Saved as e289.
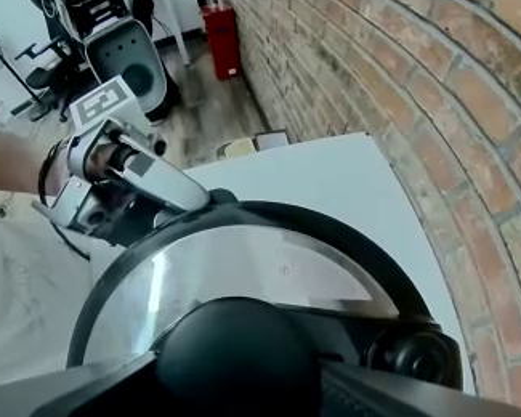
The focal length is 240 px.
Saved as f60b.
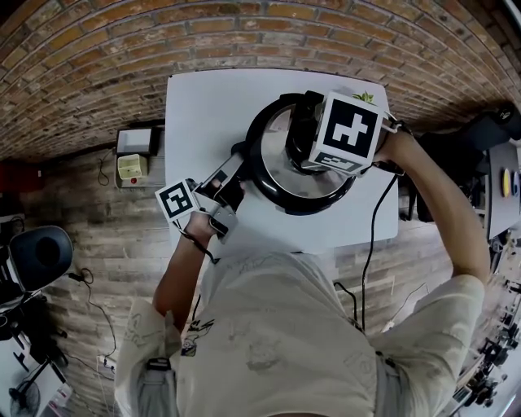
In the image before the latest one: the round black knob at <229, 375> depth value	8.2 centimeters
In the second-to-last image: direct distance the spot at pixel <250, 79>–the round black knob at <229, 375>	173.6 centimeters
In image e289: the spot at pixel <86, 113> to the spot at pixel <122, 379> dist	22.9 centimeters
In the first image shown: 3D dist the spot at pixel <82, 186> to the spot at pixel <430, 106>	44.6 centimeters
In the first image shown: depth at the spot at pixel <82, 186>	18.6 centimeters
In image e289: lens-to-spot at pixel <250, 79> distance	155.1 centimeters
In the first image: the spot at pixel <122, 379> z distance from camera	6.6 centimeters
